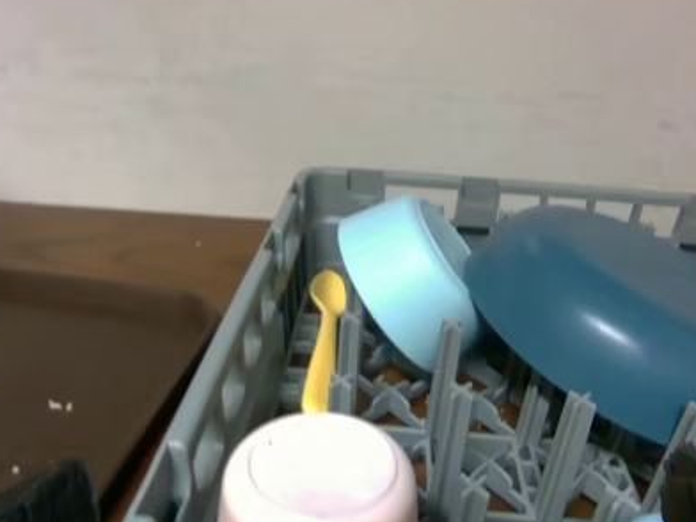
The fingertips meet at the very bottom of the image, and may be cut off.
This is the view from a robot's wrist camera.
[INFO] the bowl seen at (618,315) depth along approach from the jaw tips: 18.0cm.
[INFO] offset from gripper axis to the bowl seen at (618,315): 12.1cm right and 5.5cm down.
